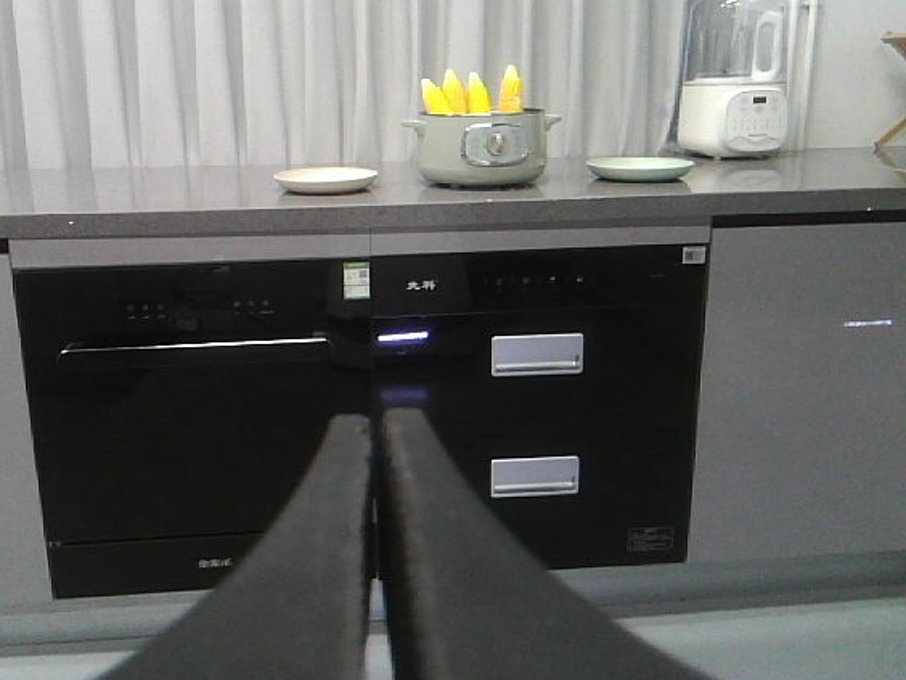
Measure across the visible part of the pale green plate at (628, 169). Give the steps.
Real span: about 17.3 cm
Endpoints: (590, 169), (689, 169)
Span in pixels = 689 - 590 = 99 px
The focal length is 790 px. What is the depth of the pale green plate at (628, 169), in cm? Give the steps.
Distance = focal length * real span / span in pixels = 790 * 17.3 / 99 = 138.1 cm
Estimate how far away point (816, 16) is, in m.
1.883
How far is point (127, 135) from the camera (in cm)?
187.9
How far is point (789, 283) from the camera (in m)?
1.383
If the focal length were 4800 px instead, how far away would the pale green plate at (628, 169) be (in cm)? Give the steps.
Distance = focal length * real span / span in pixels = 4800 * 17.3 / 99 = 838.8 cm
